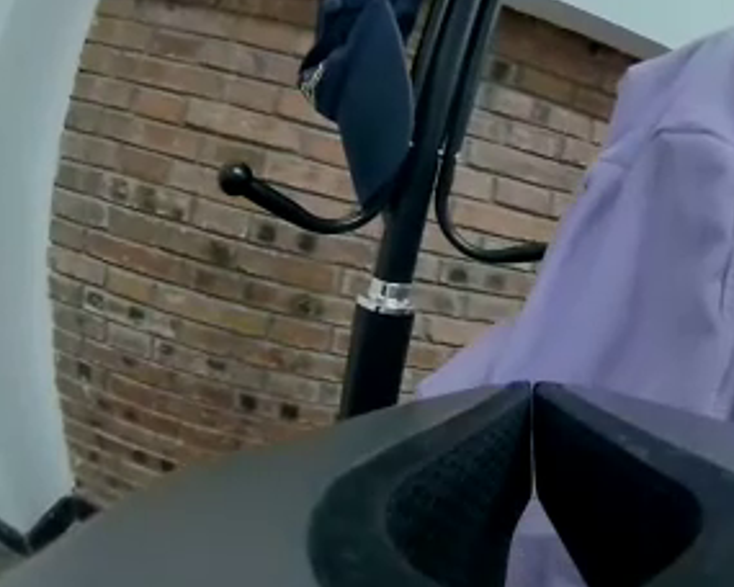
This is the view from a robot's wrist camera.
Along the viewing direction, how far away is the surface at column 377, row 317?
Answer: 0.327 meters.
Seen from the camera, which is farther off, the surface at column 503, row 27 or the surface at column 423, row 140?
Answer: The surface at column 503, row 27.
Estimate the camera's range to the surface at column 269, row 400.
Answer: 0.849 meters.
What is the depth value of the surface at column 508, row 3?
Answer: 0.530 meters.
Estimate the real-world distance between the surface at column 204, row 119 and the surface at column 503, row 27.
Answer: 0.594 meters.
